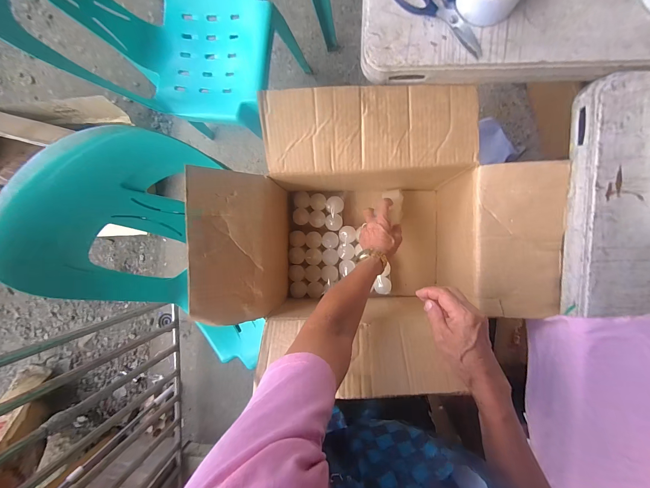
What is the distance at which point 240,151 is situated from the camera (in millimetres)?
1235

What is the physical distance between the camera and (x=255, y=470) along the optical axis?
0.474ft

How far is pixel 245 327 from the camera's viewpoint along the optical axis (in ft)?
2.506

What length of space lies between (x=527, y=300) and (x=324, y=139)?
16.37 inches

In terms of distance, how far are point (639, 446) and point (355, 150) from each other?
0.581 metres

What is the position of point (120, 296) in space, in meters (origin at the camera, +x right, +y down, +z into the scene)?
(-0.475, 0.123, 0.652)

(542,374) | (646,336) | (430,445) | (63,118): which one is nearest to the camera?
(430,445)

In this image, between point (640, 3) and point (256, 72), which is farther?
point (256, 72)

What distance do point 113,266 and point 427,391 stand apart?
1470 mm

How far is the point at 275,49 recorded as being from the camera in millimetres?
1183

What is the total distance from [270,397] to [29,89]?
6.429ft

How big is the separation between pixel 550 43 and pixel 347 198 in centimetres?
42.5

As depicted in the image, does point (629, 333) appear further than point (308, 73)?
No

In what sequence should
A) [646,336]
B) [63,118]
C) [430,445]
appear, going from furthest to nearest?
[63,118] → [646,336] → [430,445]

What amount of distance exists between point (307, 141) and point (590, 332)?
0.496 meters

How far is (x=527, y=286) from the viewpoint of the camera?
0.451m

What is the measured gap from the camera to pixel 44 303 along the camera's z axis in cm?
134.6

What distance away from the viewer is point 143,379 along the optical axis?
1.330m

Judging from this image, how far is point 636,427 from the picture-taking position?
0.385m

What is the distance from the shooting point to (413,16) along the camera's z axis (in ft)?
1.347

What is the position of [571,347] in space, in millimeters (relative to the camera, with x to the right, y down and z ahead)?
(358, 150, 408)

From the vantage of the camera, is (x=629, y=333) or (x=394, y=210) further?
(x=394, y=210)

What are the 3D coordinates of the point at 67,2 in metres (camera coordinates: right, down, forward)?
(-0.590, -0.552, 0.643)
